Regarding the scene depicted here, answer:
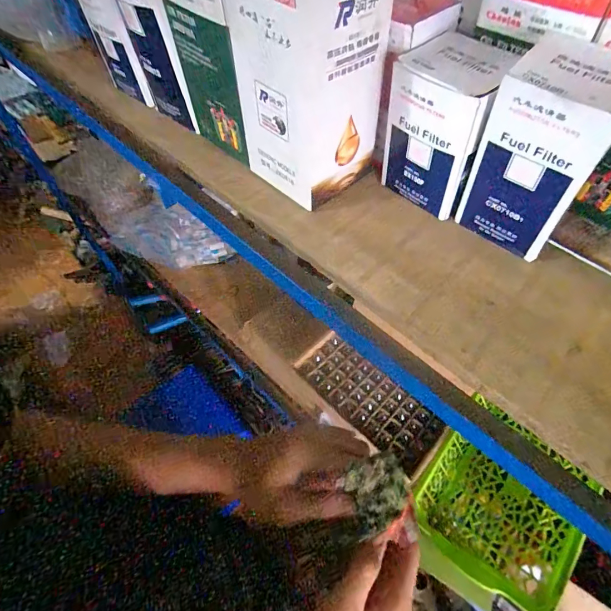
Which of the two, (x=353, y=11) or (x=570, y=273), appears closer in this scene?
(x=353, y=11)

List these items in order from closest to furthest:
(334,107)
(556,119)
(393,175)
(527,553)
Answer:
(556,119), (334,107), (393,175), (527,553)

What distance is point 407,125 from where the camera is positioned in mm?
329

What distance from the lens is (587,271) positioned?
1.113ft

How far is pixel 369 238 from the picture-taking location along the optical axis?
0.366 metres

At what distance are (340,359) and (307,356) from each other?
62mm

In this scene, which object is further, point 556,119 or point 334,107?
point 334,107

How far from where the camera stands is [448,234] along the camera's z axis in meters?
0.367

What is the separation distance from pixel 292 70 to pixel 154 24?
18.6cm

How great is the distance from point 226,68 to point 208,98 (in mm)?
54

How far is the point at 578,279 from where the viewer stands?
0.332 m

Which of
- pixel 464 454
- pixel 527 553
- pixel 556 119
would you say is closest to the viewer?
pixel 556 119

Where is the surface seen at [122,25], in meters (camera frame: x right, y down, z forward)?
(-0.196, -0.304, 0.413)

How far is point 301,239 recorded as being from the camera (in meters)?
0.374

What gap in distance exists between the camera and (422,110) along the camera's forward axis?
0.305 m

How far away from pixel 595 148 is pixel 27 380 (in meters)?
1.059

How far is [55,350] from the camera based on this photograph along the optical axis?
37.13 inches

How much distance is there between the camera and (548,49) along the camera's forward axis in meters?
0.254

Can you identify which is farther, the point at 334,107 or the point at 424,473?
the point at 424,473

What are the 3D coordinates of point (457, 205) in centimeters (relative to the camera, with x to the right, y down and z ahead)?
(15.1, -10.0, 36.2)

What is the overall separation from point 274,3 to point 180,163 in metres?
0.230

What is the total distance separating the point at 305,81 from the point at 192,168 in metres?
0.208

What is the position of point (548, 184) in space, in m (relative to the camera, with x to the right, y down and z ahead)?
(0.193, -0.096, 0.280)
